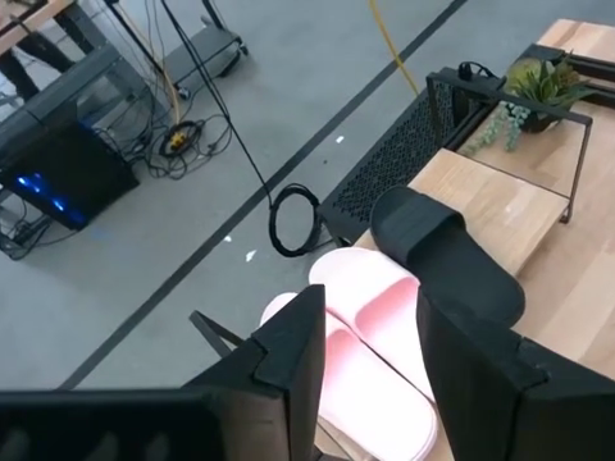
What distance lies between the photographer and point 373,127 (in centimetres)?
199.6

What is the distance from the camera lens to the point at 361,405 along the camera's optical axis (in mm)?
425

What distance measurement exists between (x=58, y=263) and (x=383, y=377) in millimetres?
2357

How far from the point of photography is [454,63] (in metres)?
2.053

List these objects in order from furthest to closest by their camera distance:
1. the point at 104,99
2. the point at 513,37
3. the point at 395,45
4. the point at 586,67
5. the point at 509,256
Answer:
the point at 104,99 → the point at 395,45 → the point at 513,37 → the point at 586,67 → the point at 509,256

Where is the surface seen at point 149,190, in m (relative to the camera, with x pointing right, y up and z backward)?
(-0.875, 0.224, -2.377)

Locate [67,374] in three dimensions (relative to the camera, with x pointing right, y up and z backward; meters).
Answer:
(-1.034, -0.624, -1.854)

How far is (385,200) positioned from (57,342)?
1.985 m

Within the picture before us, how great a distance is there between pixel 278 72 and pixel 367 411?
2.434m

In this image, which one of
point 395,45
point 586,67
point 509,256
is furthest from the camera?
point 395,45

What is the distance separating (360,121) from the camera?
2.051 metres

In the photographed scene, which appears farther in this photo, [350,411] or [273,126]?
[273,126]

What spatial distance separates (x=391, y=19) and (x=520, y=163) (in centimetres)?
220.8

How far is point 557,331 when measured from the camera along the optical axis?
463mm

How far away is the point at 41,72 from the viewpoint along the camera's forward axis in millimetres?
2437

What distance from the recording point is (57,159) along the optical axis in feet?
7.131

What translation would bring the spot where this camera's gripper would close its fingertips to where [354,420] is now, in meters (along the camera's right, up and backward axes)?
(0.030, -0.175, -0.312)

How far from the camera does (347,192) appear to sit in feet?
3.498

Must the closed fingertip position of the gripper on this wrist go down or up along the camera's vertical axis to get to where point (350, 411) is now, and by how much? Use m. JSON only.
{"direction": "down", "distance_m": 0.168}

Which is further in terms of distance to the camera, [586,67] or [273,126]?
[273,126]

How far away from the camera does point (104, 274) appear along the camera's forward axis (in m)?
2.127

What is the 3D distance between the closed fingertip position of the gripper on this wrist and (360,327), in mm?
359

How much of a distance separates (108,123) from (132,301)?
1204mm

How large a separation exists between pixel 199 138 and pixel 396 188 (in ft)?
6.881

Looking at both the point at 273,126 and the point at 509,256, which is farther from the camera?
the point at 273,126

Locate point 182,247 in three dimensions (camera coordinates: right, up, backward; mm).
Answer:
(-590, -83, -2022)

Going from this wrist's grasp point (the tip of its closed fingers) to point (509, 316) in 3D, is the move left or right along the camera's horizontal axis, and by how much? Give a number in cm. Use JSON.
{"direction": "right", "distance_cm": 19.5}
